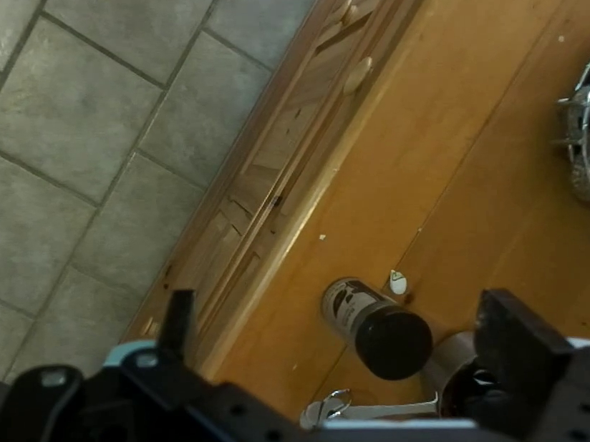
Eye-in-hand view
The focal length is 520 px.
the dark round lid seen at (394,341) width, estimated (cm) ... 4
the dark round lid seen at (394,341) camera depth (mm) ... 303
